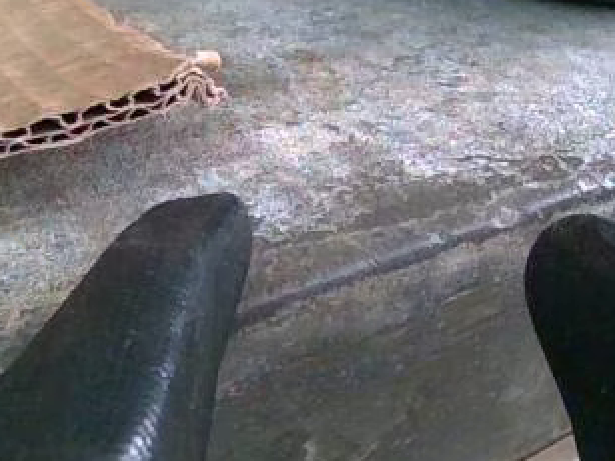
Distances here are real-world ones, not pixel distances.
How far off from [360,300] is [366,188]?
2.3cm

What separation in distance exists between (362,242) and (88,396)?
0.241 feet

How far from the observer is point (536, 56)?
19.5 cm

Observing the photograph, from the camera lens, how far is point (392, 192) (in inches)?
5.66

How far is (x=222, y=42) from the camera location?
19.5 cm

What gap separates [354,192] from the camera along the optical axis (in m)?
0.14

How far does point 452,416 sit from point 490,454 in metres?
0.03

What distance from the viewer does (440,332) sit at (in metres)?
0.15

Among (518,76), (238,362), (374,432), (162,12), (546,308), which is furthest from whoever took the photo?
(162,12)

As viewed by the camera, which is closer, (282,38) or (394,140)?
(394,140)

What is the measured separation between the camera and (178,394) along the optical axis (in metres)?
0.07

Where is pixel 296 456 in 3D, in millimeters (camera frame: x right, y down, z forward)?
(-2, 38, 144)

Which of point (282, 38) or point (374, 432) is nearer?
point (374, 432)

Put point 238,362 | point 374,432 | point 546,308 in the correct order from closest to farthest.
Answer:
1. point 546,308
2. point 238,362
3. point 374,432

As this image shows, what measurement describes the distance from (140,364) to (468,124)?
0.369ft

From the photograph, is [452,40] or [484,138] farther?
[452,40]

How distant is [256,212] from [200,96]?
0.02 m

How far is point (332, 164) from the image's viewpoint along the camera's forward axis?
15.0 centimetres

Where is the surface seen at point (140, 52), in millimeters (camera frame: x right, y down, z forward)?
(-31, -34, 154)

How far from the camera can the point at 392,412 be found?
0.15 meters

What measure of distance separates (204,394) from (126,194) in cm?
6.2

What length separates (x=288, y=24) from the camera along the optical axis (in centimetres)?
20.6

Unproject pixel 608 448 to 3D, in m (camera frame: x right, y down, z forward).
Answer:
(0.029, 0.021, 0.080)
